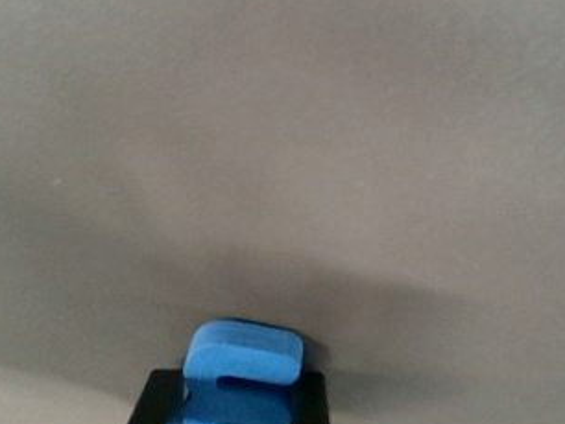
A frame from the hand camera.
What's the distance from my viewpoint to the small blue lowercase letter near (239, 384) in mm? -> Approximately 154 millimetres.
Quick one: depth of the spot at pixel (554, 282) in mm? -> Approximately 136 millimetres.
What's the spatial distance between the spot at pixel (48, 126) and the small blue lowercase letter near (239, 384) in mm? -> Approximately 66 millimetres.
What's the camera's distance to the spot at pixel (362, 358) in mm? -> Approximately 153 millimetres.
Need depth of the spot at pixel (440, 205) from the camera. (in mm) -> Approximately 130 millimetres.
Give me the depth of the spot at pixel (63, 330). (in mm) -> Approximately 162 millimetres.
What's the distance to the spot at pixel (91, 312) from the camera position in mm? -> Approximately 158 millimetres.
